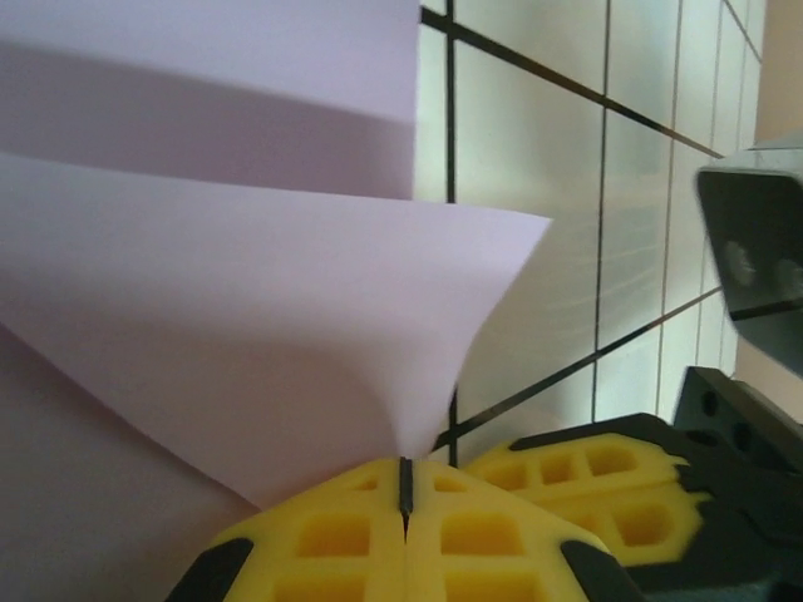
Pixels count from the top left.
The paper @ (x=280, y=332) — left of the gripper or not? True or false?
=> true
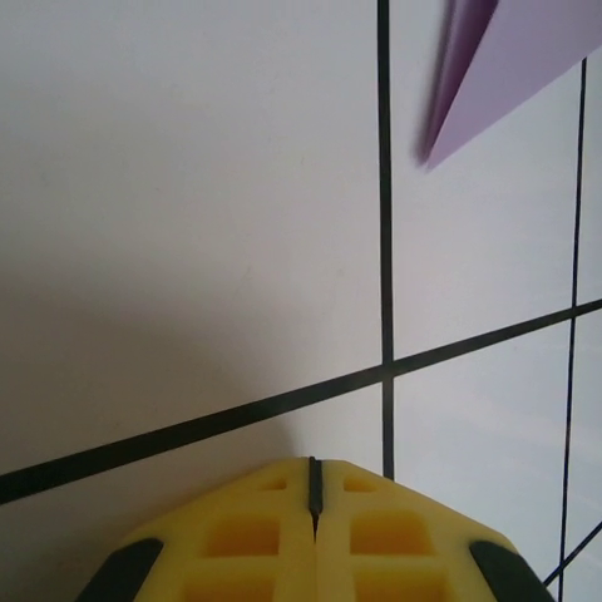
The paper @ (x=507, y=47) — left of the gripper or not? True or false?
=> false
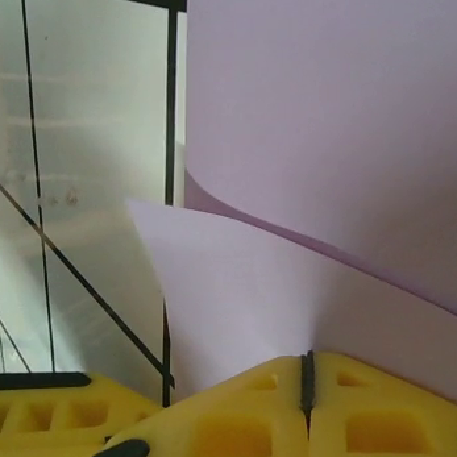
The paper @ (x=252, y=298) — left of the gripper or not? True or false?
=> true
